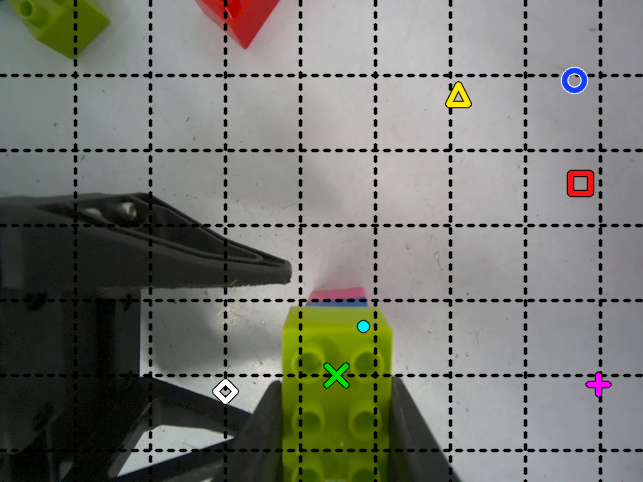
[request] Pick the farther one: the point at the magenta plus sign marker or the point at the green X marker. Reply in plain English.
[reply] Of the point at the magenta plus sign marker and the point at the green X marker, the one sitting further away is the point at the magenta plus sign marker.
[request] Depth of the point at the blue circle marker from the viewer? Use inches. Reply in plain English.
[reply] The depth of the point at the blue circle marker is 5.4 inches.
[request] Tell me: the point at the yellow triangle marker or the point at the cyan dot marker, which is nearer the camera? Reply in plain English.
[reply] For the point at the yellow triangle marker versus the point at the cyan dot marker, closer to the camera is the point at the cyan dot marker.
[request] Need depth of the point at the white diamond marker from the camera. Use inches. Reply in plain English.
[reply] The camera sees the point at the white diamond marker at a depth of 6.7 inches.
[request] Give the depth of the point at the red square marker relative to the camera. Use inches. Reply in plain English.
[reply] Looking through the camera, the point at the red square marker is about 5.6 inches away.
